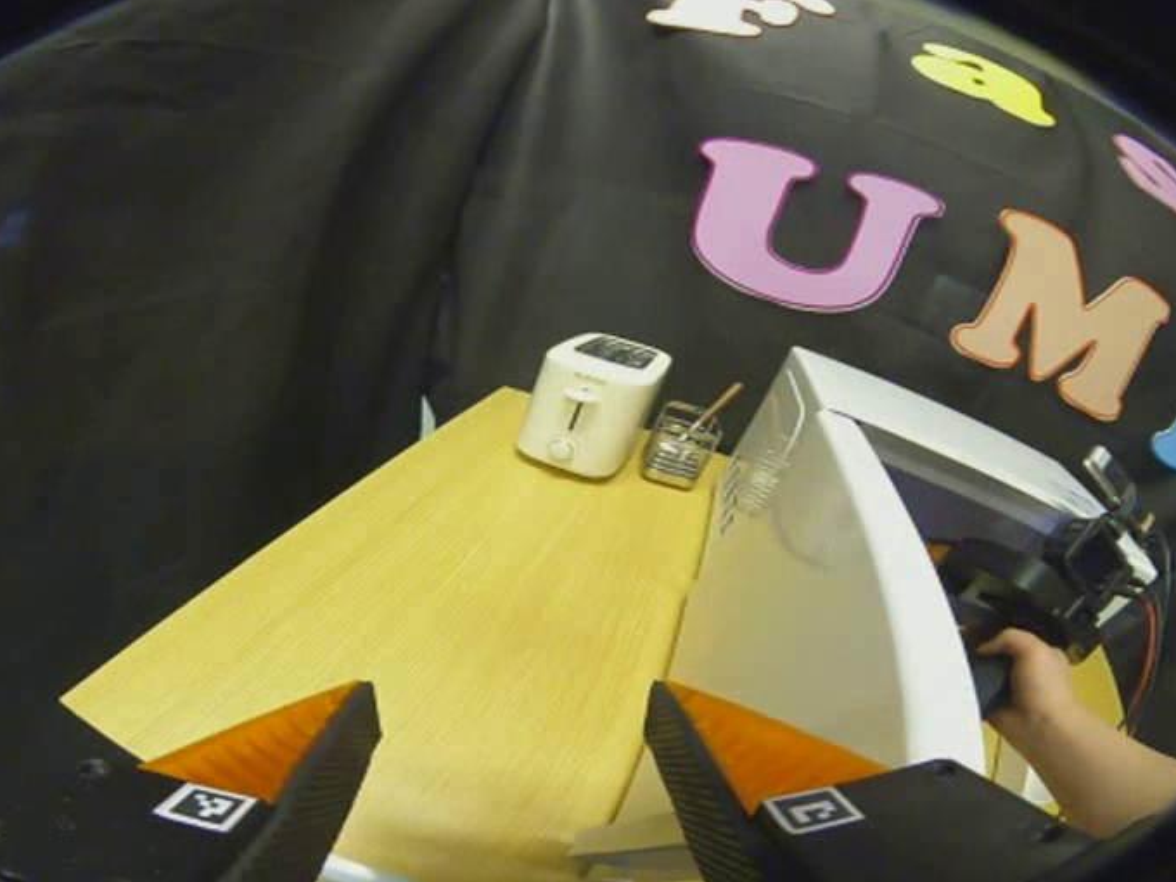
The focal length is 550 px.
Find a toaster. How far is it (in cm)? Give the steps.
Pixel: (599, 381)
Edge pixels: (536, 382), (642, 422)
Span in the image = √((642 - 536)² + (422 - 382)²) = 113 px
Real span ≈ 12.6 cm
Depth = focal length × real span / span in the image = 550 × 12.6 / 113 = 61.3 cm
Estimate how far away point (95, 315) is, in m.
0.35
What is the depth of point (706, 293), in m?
0.66
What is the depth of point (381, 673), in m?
0.35
